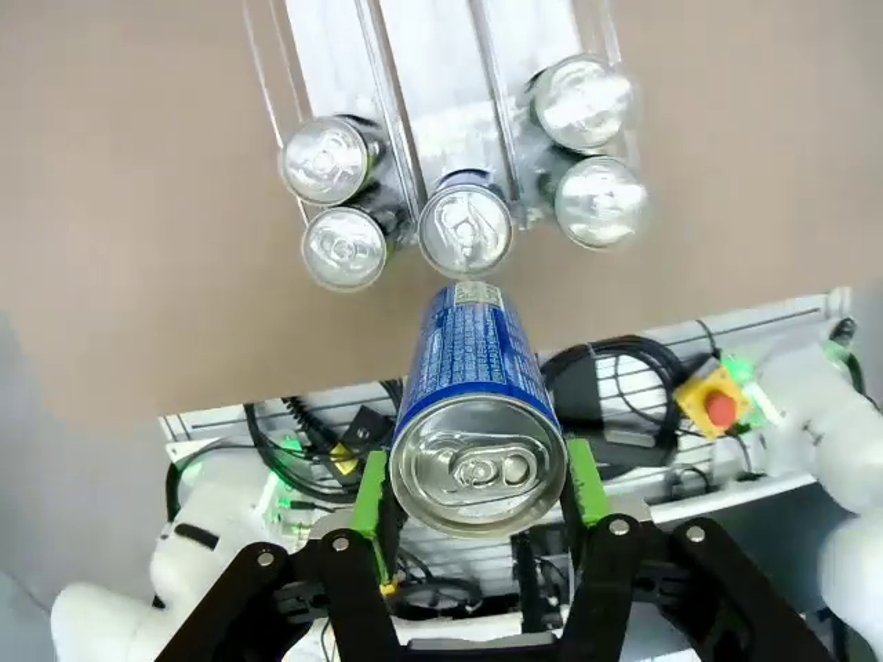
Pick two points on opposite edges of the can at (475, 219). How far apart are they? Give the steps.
Real span ≈ 5.2 cm
Edge pixels: (418, 242), (507, 208)
Span in pixels = √((507 − 418)² + (242 − 208)²) = 95 px
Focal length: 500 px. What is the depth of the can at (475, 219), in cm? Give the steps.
Depth = focal length × real span / span in pixels = 500 × 5.2 / 95 = 27.4 cm
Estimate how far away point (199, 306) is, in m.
0.448
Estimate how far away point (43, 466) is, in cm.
149.3
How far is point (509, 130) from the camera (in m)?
0.359
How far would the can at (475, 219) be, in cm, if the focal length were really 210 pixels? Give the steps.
Depth = focal length × real span / span in pixels = 210 × 5.2 / 95 = 11.5 cm
